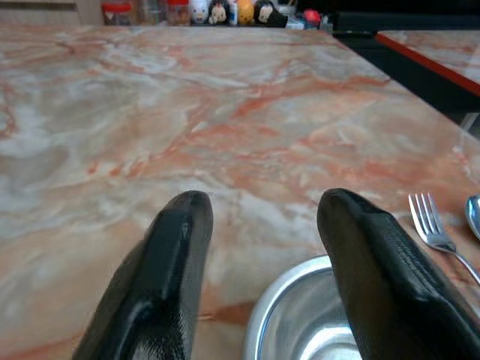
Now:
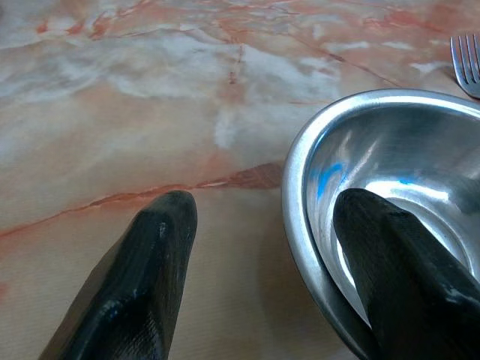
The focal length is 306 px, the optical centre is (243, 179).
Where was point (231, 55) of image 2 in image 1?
[231, 199]
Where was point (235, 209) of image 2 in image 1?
[216, 342]
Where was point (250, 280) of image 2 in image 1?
out of view
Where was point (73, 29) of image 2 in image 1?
[114, 171]
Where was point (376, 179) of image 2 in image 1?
[334, 324]
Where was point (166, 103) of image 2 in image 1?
hidden
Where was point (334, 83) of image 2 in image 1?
[312, 228]
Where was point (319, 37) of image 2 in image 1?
[304, 185]
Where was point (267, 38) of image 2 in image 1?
[262, 185]
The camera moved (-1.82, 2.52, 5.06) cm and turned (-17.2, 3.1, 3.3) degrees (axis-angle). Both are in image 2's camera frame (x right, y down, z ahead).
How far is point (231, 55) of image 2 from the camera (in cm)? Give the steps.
Same point in image 1: (231, 199)
Lens distortion: small
With the camera's turn undone = (231, 199) rotated by (17.2, -3.1, -3.3) degrees = (212, 107)
Disparity in y = 107 − 55 = 52 px
Pixels from centre = 107 − 179 = -72 px
Depth = (focal length × move down − pixels from centre × move ahead) ÷ disparity = (306 × 2.52 − (-72) × 5.06) ÷ 52 = (771.12 − (-364.32)) ÷ 52 = 1135.44 ÷ 52 = 21.8 cm
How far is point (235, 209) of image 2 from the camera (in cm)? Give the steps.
Same point in image 1: (216, 342)
Lens distortion: small
With the camera's turn undone = (216, 342) rotated by (17.2, -3.1, -3.3) degrees = (209, 240)
Disparity in y = 240 − 209 = 31 px
Pixels from centre = 240 − 179 = 61 px
Depth = (focal length × move down − pixels from centre × move ahead) ÷ disparity = (306 × 2.52 − 61 × 5.06) ÷ 31 = (771.12 − 308.66) ÷ 31 = 462.46 ÷ 31 = 14.9 cm
